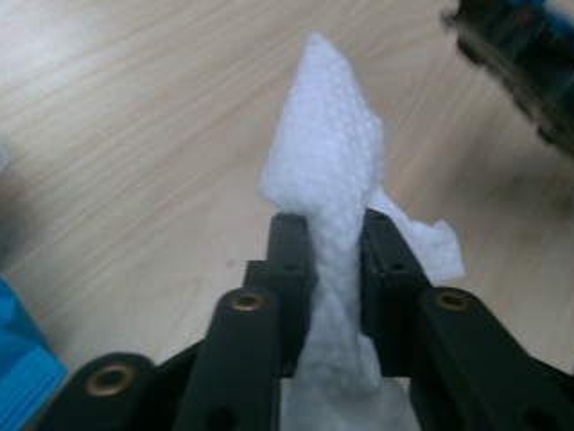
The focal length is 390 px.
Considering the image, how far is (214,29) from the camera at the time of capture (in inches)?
9.10

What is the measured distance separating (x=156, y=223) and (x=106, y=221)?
0.79 inches

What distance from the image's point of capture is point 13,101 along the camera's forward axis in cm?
18.4

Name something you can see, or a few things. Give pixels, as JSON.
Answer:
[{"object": "white wipe", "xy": [327, 162]}]

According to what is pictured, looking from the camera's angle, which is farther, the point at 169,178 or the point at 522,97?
the point at 169,178

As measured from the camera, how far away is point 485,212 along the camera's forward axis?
7.63 inches

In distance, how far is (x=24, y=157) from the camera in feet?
0.560

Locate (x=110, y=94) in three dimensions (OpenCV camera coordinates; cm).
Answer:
(-8.9, -6.1, 19.5)

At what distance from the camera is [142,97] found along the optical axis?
0.197 metres

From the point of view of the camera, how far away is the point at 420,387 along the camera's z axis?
71 millimetres

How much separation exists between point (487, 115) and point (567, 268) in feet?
0.321

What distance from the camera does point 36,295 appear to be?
5.64 inches

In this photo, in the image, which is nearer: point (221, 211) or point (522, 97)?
point (522, 97)

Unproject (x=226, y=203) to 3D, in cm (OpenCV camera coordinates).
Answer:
(-2.7, -0.5, 17.4)

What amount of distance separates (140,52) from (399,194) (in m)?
0.158

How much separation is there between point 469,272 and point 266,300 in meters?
0.136

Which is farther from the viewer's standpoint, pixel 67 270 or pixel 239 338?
pixel 67 270

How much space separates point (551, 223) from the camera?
197 mm
